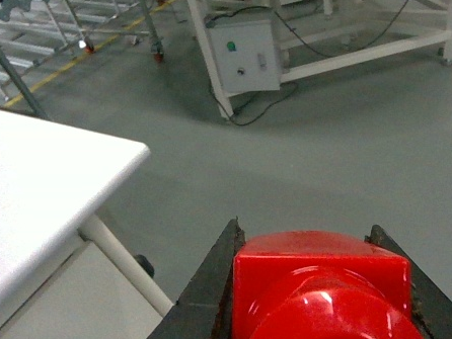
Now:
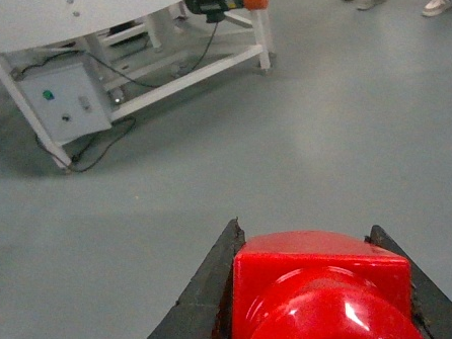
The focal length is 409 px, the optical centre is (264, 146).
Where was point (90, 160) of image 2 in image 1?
[250, 116]
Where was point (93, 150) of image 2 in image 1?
[253, 107]
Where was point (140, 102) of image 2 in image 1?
[310, 69]
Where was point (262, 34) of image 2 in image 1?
out of view
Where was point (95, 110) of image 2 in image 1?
[269, 70]
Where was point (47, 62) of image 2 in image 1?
[236, 13]
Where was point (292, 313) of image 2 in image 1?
moved
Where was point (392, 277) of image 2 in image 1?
on the gripper
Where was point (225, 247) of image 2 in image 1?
on the gripper
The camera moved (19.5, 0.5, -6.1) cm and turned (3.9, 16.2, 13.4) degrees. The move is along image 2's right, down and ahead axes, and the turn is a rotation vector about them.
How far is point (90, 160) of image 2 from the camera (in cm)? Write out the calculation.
Same point in image 1: (250, 116)
Lens distortion: small
Without the rotation = (250, 116) rotated by (-3.9, -16.2, -13.4) degrees = (127, 161)
Disparity in x = 127 - 90 = 37 px
Pixels from centre = 127 - 264 = -137 px
Depth = (focal length × move right - pixels from centre × move ahead) / disparity = (409 × 19.5 - (-137) × (-6.1)) / 37 = (7975.5 - 835.7) / 37 = 7139.8 / 37 = 193.0 cm
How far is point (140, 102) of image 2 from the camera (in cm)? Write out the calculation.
Same point in image 1: (310, 69)
Lens distortion: small
Without the rotation = (310, 69) rotated by (-3.9, -16.2, -13.4) degrees = (179, 102)
Disparity in x = 179 - 140 = 39 px
Pixels from centre = 179 - 264 = -85 px
Depth = (focal length × move right - pixels from centre × move ahead) / disparity = (409 × 19.5 - (-85) × (-6.1)) / 39 = (7975.5 - 518.5) / 39 = 7457 / 39 = 191.2 cm
